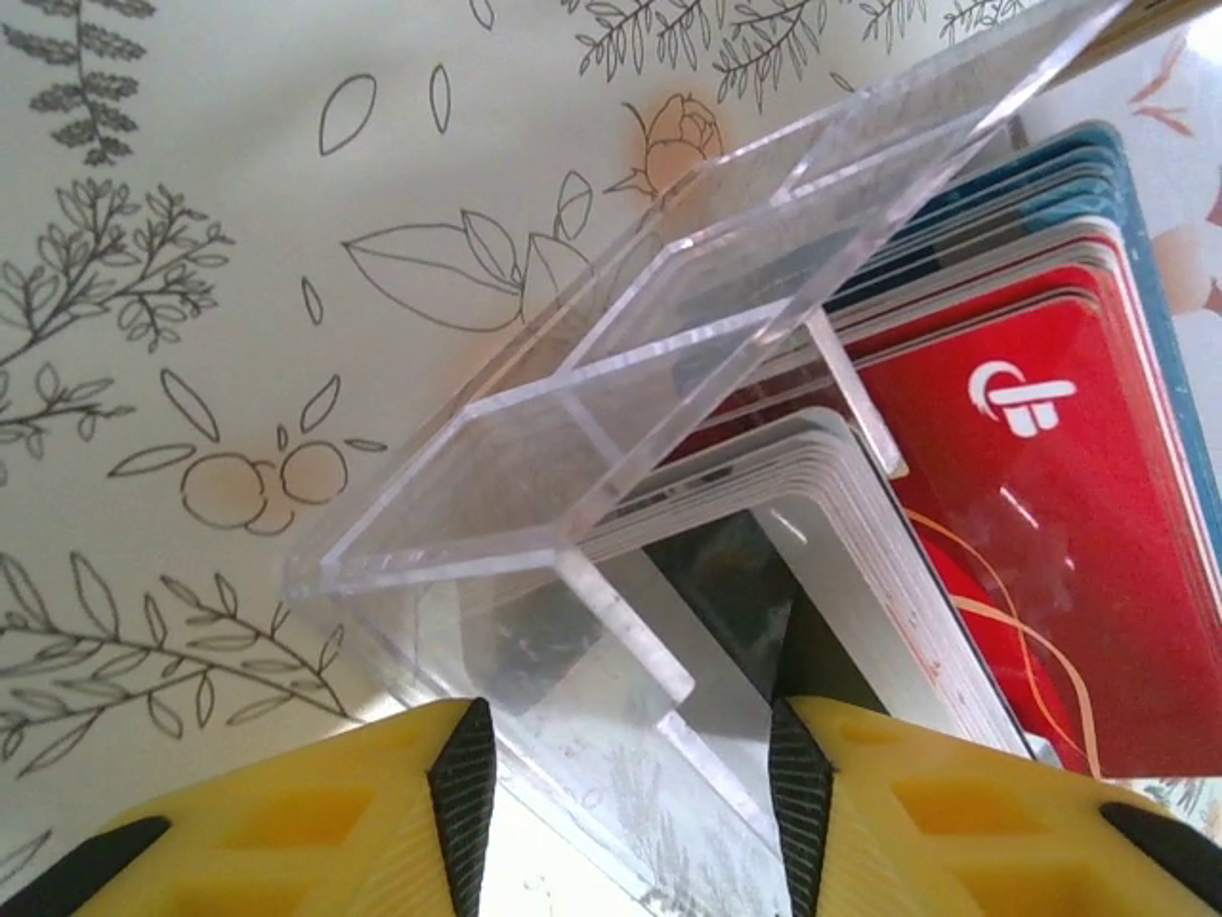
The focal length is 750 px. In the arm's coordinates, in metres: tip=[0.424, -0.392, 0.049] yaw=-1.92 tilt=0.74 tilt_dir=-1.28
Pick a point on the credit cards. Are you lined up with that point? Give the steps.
Credit cards: at (995, 476)
Going straight down, the gripper lands at: (530, 678)
Gap right in the image ≈ 0.026 m
Gap up in the image ≈ 0.032 m
Image right, in the arm's axes = (cos(yaw), sin(yaw)) = (cos(-1.92), sin(-1.92)) = (-0.342, -0.940)
Image up, in the arm's axes = (-sin(yaw), cos(yaw)) = (0.940, -0.342)
Move = gap right * image right + gap up * image up = 0.026 * (-0.342, -0.940) + 0.032 * (0.940, -0.342) = (0.021, -0.035) m
Target = tip + move = (0.424, -0.392) + (0.021, -0.035) = (0.445, -0.427) m
Distance to move = sqrt(0.021^2 + (-0.035)^2) = 0.041 m
Lined up (within 0.02 m)? 0.041 >= 0.02, so no
